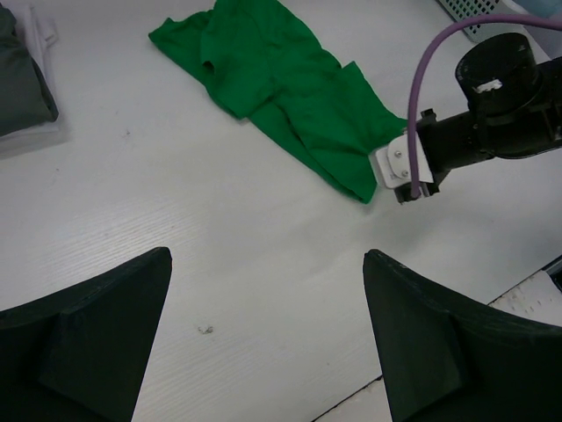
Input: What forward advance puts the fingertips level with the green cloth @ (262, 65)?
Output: Around 418 mm.
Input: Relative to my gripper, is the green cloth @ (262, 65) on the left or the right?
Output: Left.
